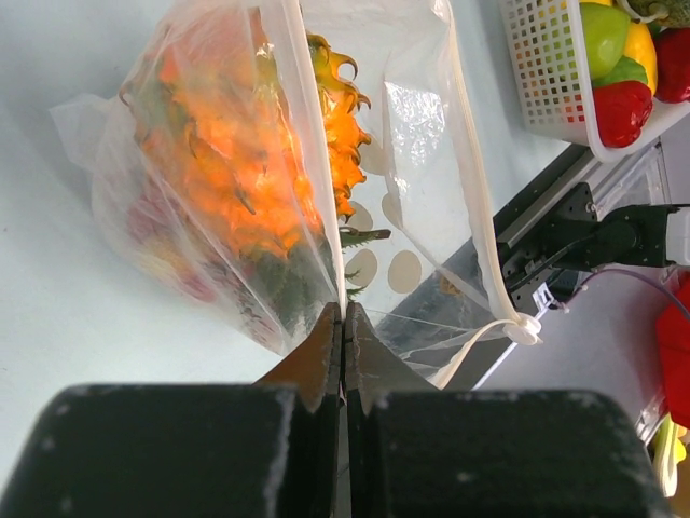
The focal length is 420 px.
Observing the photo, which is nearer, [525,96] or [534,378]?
[525,96]

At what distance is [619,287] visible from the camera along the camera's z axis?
0.66 metres

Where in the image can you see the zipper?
(474, 227)

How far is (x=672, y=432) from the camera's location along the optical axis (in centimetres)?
84.9

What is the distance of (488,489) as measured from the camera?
3.0 cm

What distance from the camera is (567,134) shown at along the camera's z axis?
1.434 feet

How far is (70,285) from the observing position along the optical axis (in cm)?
28.9

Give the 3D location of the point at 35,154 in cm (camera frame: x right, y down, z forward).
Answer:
(-20.3, -7.0, 27.0)

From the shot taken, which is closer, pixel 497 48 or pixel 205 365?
pixel 205 365

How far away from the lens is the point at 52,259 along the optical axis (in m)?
0.28

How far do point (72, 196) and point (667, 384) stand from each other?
0.96 meters

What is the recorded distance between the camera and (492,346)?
519 mm

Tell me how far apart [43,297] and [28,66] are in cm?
14.8

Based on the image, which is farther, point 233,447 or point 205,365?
point 205,365

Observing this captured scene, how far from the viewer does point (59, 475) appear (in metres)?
0.03

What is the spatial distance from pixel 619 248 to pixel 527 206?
12.7 cm

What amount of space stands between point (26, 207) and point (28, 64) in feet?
0.29

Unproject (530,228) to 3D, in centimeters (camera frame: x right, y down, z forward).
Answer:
(22.4, -4.2, 51.7)
